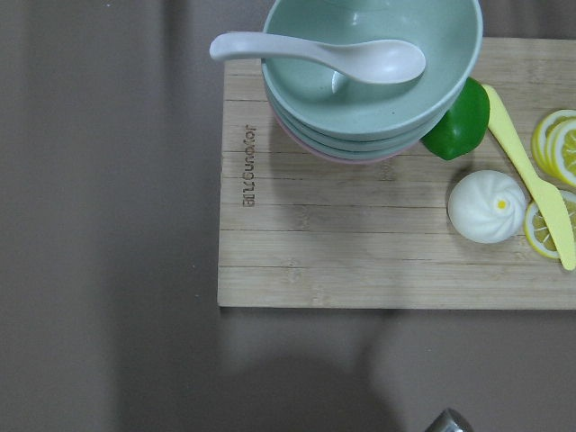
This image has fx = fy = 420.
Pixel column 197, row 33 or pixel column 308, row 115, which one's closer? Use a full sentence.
Of pixel column 308, row 115 and pixel column 197, row 33, the lower depth value goes to pixel column 308, row 115.

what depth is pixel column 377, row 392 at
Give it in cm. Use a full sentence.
The z-distance from the camera to pixel column 377, row 392 is 35.4 cm.

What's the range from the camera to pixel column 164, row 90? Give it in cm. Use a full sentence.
The scene depth at pixel column 164, row 90 is 37.2 cm.

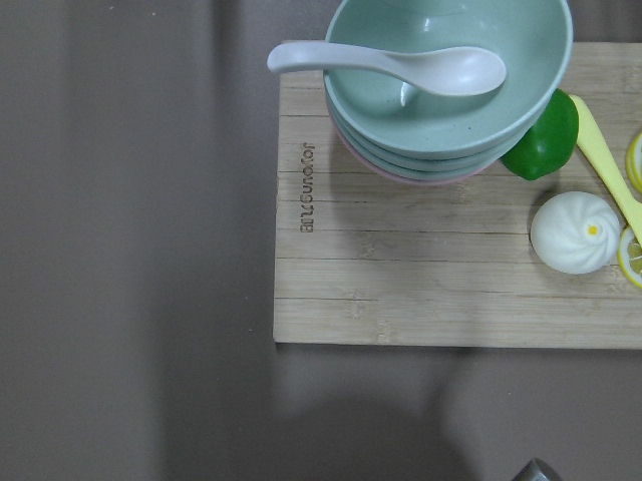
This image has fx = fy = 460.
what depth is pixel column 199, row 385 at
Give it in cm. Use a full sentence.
The z-distance from the camera to pixel column 199, row 385 is 36.1 cm.

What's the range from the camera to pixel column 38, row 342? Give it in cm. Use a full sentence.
The scene depth at pixel column 38, row 342 is 36.8 cm.

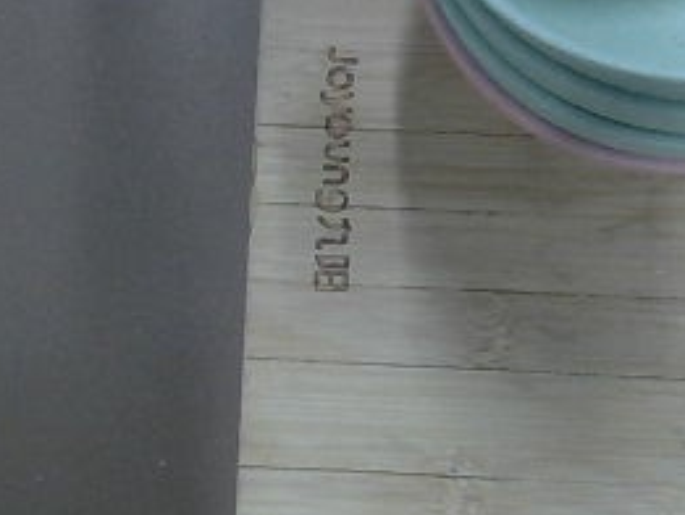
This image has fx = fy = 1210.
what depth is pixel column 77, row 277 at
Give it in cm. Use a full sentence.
The z-distance from the camera to pixel column 77, row 277 is 35.9 cm.

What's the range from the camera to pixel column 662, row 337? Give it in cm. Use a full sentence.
The scene depth at pixel column 662, row 337 is 34.7 cm.

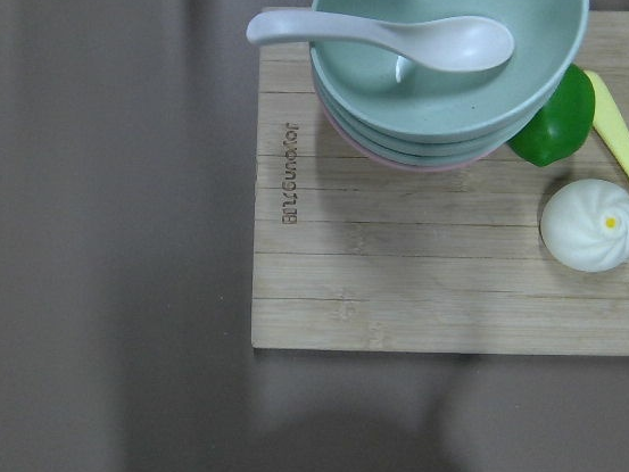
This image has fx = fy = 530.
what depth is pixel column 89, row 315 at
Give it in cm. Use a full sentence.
The z-distance from the camera to pixel column 89, row 315 is 36.8 cm.

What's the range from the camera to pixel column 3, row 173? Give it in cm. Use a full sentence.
The scene depth at pixel column 3, row 173 is 37.5 cm.

